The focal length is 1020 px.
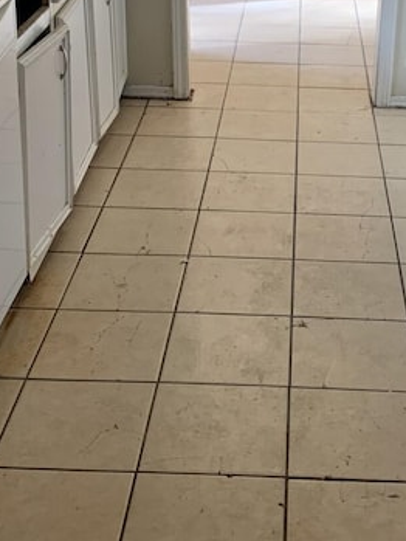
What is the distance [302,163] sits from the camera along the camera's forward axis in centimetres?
360

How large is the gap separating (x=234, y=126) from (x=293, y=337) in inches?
58.2

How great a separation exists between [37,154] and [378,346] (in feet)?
3.31

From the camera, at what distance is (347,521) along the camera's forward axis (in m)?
2.05

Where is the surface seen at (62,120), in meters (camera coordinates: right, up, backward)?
(-0.40, 0.43, -2.92)

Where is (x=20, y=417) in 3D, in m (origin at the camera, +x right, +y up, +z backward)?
(-0.40, -0.32, -2.37)

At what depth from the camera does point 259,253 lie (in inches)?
119

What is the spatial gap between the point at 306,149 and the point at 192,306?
116 centimetres

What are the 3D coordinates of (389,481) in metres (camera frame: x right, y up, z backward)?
(0.39, -0.43, -2.15)

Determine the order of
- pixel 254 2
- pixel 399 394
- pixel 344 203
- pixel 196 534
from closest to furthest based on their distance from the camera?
pixel 196 534 → pixel 399 394 → pixel 344 203 → pixel 254 2

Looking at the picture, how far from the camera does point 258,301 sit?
278 centimetres

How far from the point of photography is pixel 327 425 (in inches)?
91.2

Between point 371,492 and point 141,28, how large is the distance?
8.11ft

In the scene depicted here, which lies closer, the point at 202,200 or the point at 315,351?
the point at 315,351

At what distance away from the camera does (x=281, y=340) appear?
262cm

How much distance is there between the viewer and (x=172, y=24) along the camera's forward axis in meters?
4.04

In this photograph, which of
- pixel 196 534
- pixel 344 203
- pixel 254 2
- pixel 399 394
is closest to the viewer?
pixel 196 534

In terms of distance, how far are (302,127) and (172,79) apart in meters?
0.62

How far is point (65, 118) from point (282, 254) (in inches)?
29.2

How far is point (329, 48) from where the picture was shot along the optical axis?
4.82 m

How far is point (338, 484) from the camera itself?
84.6 inches

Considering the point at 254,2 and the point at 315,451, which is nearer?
the point at 315,451

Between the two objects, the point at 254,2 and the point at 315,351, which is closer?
the point at 315,351
